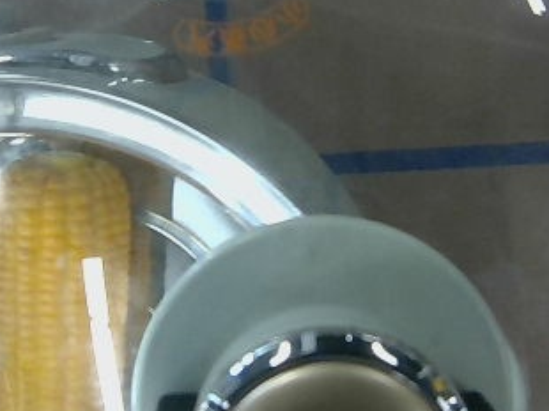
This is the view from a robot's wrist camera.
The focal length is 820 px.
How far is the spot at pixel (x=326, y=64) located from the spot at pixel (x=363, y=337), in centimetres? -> 18.3
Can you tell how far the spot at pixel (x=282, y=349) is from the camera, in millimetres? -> 134
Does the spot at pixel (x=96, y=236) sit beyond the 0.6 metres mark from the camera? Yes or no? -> no
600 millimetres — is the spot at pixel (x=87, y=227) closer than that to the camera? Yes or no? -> yes
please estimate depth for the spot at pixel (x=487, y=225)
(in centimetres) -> 36.6
